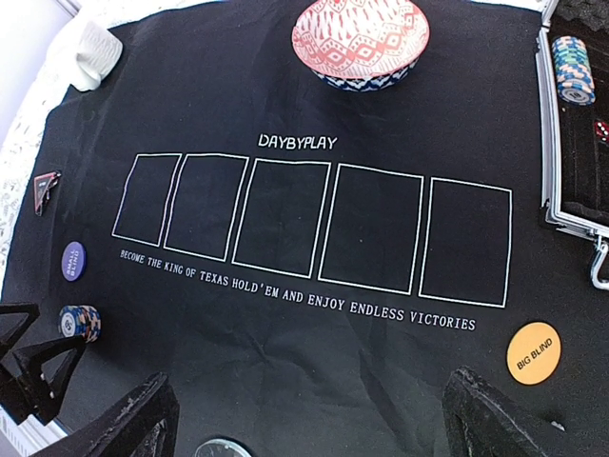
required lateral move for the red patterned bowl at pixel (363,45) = right
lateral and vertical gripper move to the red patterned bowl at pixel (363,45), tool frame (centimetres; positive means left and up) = (-5.6, +12.9)
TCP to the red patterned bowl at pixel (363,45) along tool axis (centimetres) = 27.0
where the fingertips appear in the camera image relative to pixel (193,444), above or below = above
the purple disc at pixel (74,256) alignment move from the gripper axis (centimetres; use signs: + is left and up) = (+27.4, -7.8)
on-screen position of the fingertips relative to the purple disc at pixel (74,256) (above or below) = below
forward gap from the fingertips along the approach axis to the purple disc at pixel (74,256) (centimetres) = 20.9
